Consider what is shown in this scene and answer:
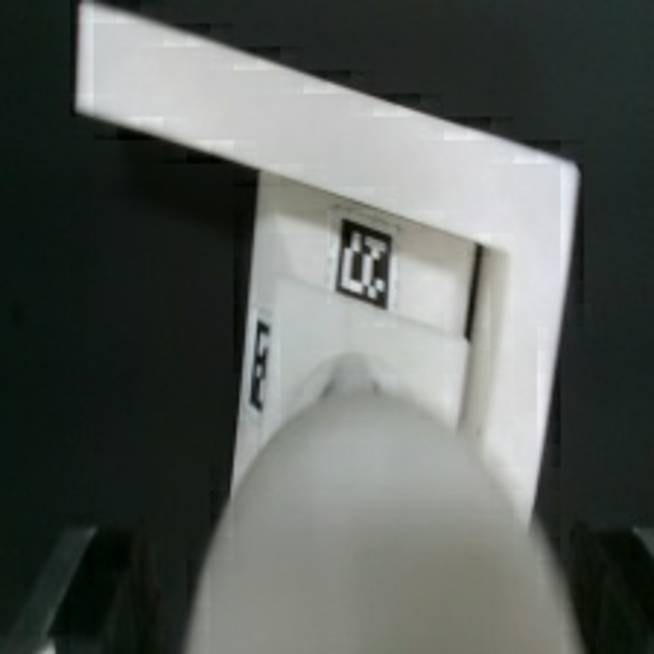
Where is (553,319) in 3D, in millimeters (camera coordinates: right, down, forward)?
(77, 0, 161)

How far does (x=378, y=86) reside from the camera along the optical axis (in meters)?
0.184

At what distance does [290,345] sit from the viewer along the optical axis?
13.0cm

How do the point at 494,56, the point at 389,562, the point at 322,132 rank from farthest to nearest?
the point at 494,56, the point at 322,132, the point at 389,562

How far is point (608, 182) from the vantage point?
0.610 feet

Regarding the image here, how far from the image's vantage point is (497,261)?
16.8 centimetres

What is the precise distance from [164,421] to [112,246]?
0.046 m

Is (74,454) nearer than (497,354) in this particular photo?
No

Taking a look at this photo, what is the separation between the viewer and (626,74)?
0.598ft

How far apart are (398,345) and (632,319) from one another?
118mm

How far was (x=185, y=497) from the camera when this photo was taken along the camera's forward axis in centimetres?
20.0

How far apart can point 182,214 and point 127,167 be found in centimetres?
2.4

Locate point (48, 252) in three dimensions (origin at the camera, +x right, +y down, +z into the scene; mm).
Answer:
(-117, -16, 191)

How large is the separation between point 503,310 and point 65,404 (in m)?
0.178

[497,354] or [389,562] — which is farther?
[497,354]

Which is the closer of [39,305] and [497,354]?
[497,354]

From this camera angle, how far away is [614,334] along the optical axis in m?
0.191

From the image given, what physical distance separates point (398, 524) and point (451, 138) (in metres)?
0.096

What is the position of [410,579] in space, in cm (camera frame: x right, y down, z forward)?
(1.4, 2.5, 8.0)

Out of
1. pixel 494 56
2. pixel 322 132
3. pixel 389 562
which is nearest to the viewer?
pixel 389 562

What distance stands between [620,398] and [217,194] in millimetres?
174

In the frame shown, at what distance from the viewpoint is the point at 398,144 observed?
0.156 meters

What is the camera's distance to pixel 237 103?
155 mm
